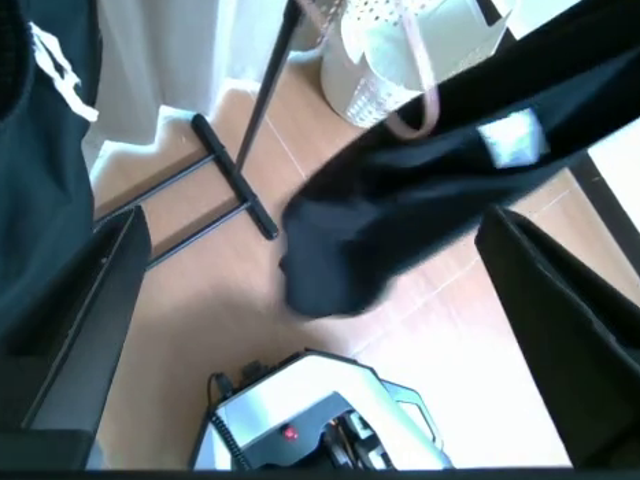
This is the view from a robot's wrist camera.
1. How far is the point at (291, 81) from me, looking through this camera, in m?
1.330m.
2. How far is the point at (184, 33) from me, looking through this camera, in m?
0.839m.
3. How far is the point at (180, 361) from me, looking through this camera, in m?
1.124m.
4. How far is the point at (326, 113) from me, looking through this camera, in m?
1.348m.
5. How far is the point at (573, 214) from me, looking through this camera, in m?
1.559m.
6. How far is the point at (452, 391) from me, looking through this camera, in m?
1.326m.
